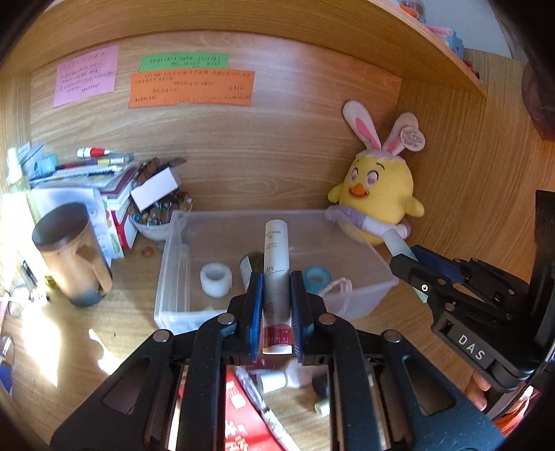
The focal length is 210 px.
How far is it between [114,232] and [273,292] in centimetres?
27.6

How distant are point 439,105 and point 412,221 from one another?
244mm

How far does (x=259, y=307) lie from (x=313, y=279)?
0.210 metres

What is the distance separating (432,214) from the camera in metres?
0.328

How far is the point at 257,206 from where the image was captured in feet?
1.402

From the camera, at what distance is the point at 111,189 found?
21.7 cm

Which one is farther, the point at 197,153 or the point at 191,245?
the point at 197,153

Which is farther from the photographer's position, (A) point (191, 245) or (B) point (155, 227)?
(A) point (191, 245)

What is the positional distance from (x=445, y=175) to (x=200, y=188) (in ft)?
1.485

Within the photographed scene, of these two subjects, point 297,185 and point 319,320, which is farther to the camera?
point 297,185

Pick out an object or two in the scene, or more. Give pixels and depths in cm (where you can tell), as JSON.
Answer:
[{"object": "dark bottle", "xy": [250, 265], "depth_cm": 25.0}, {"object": "pink bead bracelet", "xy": [338, 286]}, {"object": "pen", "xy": [274, 423]}, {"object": "red packet", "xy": [239, 409]}, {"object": "white tape roll", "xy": [216, 279], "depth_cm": 25.4}, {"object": "teal roll", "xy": [316, 278], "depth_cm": 28.8}]

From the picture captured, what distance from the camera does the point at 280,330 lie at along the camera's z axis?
3.83 inches

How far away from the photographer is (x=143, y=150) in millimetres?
296

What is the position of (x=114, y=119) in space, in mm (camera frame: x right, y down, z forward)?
(-273, -175, 246)

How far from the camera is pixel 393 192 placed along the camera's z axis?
1.038 feet

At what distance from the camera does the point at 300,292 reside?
0.306 ft

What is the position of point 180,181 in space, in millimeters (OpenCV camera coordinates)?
(-173, -77, 348)

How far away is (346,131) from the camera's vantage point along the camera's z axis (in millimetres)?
388
